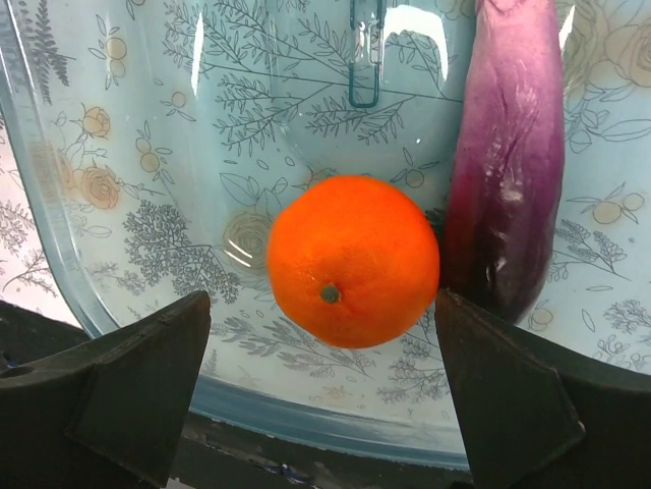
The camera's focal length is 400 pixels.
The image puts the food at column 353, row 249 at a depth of 14.6 cm.
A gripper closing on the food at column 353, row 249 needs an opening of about 6.8 cm.
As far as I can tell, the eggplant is 14.6 cm from the camera.
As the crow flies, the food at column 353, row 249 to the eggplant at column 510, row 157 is 6.7 cm.
